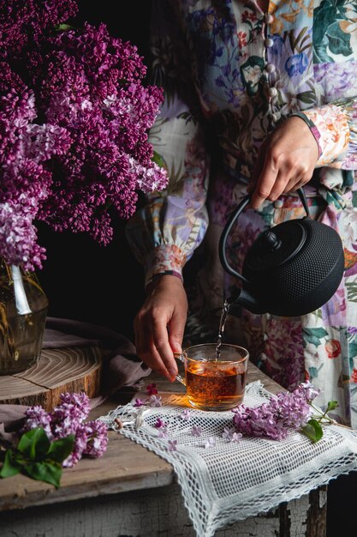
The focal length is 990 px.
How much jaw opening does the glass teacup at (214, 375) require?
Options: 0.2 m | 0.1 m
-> 0.1 m
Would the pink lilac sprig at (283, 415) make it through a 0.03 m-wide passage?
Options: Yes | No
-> No
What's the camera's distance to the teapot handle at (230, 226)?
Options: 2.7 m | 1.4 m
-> 1.4 m
